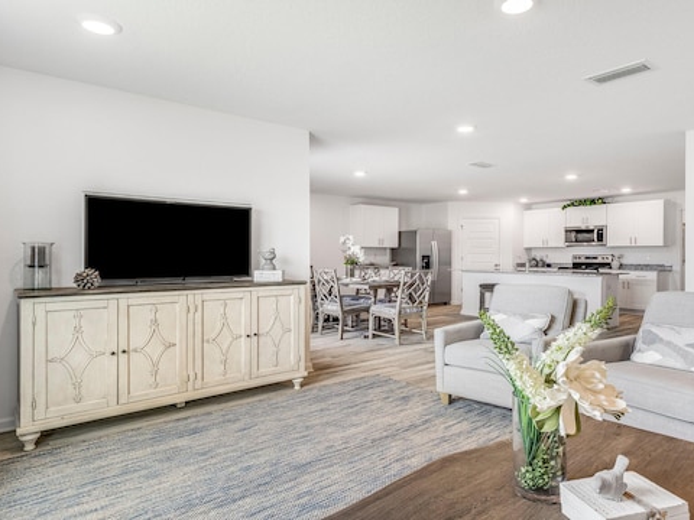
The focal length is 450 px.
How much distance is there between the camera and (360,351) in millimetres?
5407

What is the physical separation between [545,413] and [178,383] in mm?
2907

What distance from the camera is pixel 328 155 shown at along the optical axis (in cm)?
567

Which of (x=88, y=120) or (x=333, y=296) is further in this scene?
(x=333, y=296)

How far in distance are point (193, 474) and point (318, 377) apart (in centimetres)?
192

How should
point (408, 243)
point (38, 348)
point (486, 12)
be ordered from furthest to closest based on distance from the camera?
1. point (408, 243)
2. point (38, 348)
3. point (486, 12)

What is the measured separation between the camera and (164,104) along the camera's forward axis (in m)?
3.80

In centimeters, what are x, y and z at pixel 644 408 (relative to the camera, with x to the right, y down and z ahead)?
(164, 82, 238)

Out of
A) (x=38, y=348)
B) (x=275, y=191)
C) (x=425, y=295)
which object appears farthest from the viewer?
(x=425, y=295)

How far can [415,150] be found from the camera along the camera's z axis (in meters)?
5.35

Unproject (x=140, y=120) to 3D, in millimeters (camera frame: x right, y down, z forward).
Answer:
(-1600, -1092, 3702)

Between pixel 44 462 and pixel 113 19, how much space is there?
2484mm

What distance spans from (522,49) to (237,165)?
100 inches

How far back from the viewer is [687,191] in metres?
4.25

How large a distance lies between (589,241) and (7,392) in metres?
9.29

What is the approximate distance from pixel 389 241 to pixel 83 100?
7236mm

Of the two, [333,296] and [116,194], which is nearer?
[116,194]

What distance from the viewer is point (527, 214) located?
10182 mm

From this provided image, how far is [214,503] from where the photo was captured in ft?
7.25

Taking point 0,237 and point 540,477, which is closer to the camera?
point 540,477

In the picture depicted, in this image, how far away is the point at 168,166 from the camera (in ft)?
12.5

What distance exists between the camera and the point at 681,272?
26.1 ft

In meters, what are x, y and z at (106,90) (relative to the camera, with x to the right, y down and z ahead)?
(-1.79, -1.27, 3.57)
